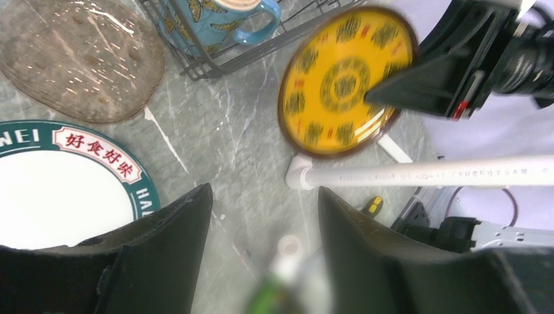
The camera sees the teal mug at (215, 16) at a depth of 28.0 centimetres.
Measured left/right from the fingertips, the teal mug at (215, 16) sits 5.6 centimetres left.
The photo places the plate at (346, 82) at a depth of 26.8 centimetres.
